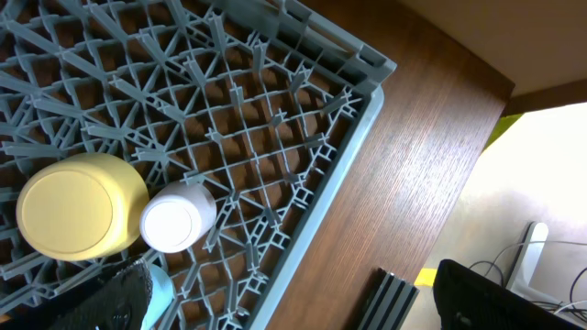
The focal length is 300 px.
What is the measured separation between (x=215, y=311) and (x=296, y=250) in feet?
0.45

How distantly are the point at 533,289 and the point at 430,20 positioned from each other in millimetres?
1598

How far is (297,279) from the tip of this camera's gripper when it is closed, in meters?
0.35

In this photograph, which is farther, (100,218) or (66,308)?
(100,218)

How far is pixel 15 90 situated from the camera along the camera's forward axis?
33.4 cm

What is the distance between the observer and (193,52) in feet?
1.20

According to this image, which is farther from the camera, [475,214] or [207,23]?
[475,214]

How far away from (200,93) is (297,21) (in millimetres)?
150

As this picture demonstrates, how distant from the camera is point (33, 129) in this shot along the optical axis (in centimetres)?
35.2

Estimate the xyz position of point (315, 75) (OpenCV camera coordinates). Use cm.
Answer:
(3.4, -12.1, 40.4)

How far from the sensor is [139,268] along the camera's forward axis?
0.293 ft

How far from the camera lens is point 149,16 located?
1.192 feet

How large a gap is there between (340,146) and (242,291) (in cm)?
23.2

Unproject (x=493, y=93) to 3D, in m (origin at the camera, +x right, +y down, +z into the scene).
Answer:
(0.314, -0.109, 0.456)

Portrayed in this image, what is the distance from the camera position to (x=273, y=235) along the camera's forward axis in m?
0.39

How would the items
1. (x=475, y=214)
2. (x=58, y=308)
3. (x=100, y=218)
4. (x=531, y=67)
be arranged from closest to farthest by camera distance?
(x=58, y=308)
(x=100, y=218)
(x=531, y=67)
(x=475, y=214)

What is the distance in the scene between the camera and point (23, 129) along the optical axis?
13.69 inches

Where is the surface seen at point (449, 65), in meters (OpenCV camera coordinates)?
(0.238, -0.148, 0.443)

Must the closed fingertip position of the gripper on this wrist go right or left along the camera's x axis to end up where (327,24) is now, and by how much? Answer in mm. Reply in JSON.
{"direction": "right", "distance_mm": 39}

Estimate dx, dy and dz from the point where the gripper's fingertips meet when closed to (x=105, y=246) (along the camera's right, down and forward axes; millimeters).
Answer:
(-184, 46, 199)

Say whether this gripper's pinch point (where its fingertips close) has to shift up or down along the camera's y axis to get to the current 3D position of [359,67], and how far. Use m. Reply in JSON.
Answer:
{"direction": "up", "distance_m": 0.150}

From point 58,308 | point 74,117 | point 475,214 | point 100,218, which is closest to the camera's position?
point 58,308

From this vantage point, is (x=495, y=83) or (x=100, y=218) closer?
(x=100, y=218)

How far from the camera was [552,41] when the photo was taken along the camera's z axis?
363 millimetres

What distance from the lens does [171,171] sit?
1.230ft

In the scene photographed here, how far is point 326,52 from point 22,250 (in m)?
0.43

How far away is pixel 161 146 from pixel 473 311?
0.36 metres
